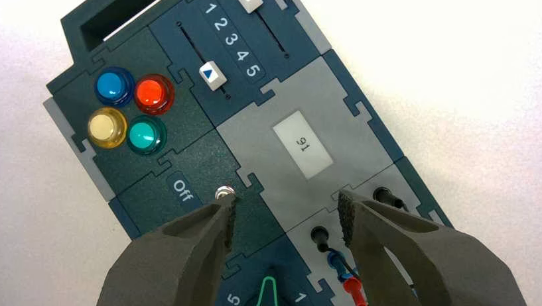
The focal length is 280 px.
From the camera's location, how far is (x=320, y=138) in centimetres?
21.7

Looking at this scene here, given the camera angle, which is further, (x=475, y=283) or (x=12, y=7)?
(x=12, y=7)

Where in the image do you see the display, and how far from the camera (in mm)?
(301, 146), 219 mm

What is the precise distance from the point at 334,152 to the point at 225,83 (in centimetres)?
10.1

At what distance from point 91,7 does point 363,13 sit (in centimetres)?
21.9

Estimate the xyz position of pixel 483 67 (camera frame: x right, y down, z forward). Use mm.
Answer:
(164, -66, 217)

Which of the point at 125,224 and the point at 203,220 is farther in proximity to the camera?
the point at 125,224

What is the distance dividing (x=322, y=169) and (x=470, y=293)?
150 mm

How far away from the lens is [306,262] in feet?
0.717

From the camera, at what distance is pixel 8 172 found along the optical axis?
25.9 cm

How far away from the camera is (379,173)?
0.214 metres

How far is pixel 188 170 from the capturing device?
0.224 meters

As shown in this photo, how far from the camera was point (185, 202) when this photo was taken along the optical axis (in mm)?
225

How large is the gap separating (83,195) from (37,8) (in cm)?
17.2

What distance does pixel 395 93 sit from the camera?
22.2cm

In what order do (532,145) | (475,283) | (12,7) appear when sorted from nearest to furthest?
(475,283) < (532,145) < (12,7)

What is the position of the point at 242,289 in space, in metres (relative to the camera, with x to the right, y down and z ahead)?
(-0.023, 0.108, 0.222)

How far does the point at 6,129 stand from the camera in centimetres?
25.6
